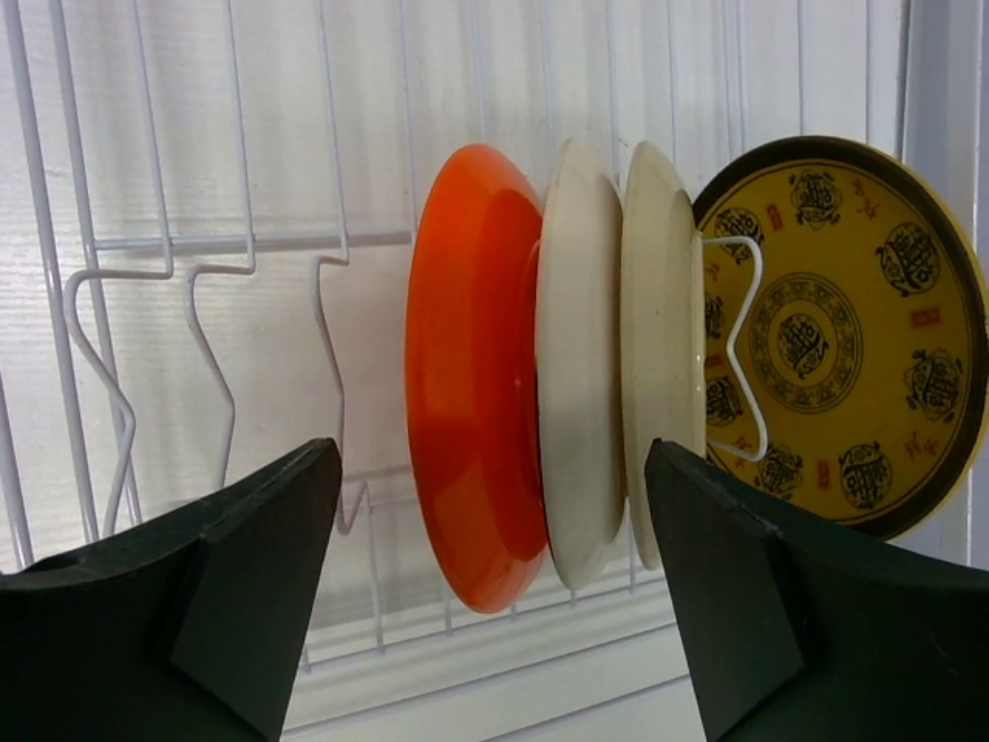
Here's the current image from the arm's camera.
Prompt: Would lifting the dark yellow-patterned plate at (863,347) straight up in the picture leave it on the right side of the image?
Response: yes

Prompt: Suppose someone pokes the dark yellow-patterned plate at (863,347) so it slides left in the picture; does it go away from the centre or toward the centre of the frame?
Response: toward the centre

